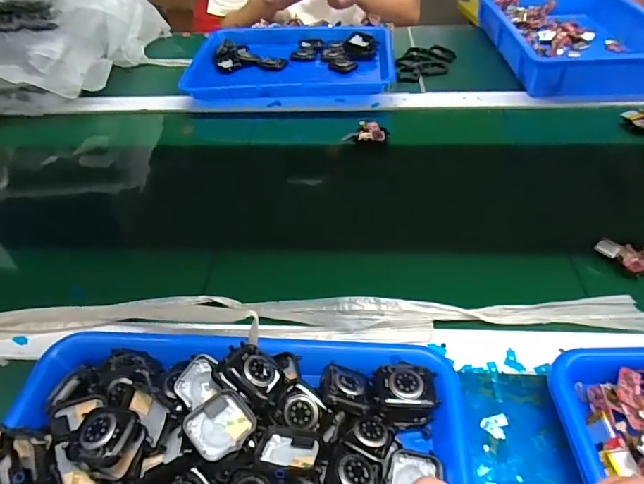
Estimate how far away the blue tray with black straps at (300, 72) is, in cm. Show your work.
Endpoints: (179, 78), (396, 71)
Actual size ≈ 37.5 cm
Size in pixels = √((396 - 179)² + (78 - 71)²) = 217 px
Focal length ≈ 450 px
Depth = focal length · actual size / size in pixels = 450 · 37.5 / 217 = 77.8 cm
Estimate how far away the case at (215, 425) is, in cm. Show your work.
Endpoints: (193, 445), (248, 406)
Actual size ≈ 4.6 cm
Size in pixels = √((248 - 193)² + (445 - 406)²) = 67 px
Depth = focal length · actual size / size in pixels = 450 · 4.6 / 67 = 30.9 cm
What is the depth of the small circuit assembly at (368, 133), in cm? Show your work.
Endpoints: (343, 137), (388, 138)
Actual size ≈ 6.3 cm
Size in pixels = √((388 - 343)² + (138 - 137)²) = 45 px
Depth = focal length · actual size / size in pixels = 450 · 6.3 / 45 = 63.0 cm
